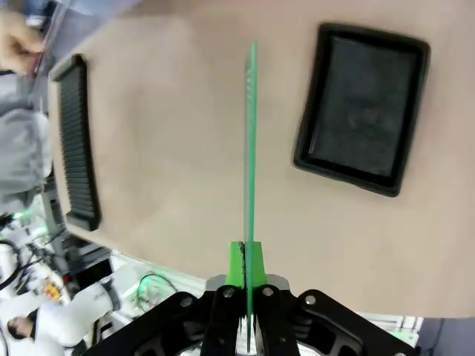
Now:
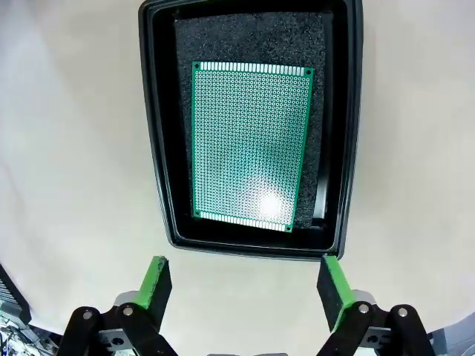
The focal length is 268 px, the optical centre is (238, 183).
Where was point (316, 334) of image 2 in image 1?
[359, 280]
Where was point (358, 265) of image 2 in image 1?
[404, 219]
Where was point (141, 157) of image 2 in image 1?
[289, 107]
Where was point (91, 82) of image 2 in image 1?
[269, 54]
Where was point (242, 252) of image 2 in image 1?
[337, 177]
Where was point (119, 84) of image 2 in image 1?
[289, 60]
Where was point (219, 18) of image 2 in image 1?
[358, 43]
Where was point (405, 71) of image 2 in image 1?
[451, 96]
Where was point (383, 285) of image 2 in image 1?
[417, 244]
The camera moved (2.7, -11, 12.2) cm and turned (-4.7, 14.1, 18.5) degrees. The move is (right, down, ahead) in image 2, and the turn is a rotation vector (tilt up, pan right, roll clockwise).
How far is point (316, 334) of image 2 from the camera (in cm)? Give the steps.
Same point in image 1: (359, 280)
Lens distortion: too large to triangulate
Depth ≈ 26.4 cm
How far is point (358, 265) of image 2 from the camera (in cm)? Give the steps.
Same point in image 1: (404, 219)
Lens distortion: too large to triangulate
Depth ≈ 21.6 cm
